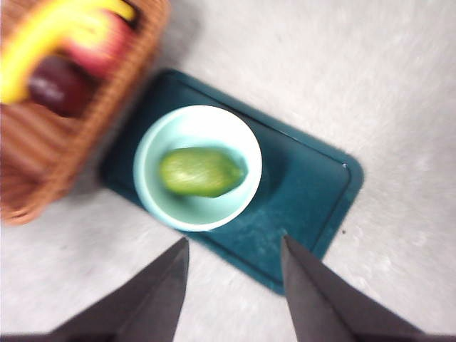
In the image, should the teal bowl near (192, 126) move up or down to reach the tray near (311, 182)?
[A] down
[B] up
[A] down
Where is the teal bowl near (192, 126) relative to the tray near (311, 182) in the image, left or right?
[A] right
[B] left
[B] left
